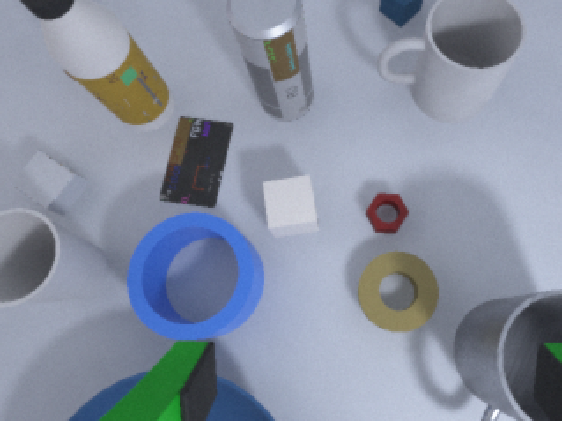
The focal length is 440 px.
The mug located at (467, 41) is the target. How far do I shift sideways and vertically to align?

Right 4.4 in; up 5.2 in.

Identify the one nearer the gripper fingertips: the roll of tape located at (159, 263) or the roll of tape located at (418, 282).

The roll of tape located at (418, 282).

Give the straight-line distance between the block located at (291, 206) and the tool tip.

10.2 in.

Which side would I find the nut on relative to my fingers, left or right?

Right.

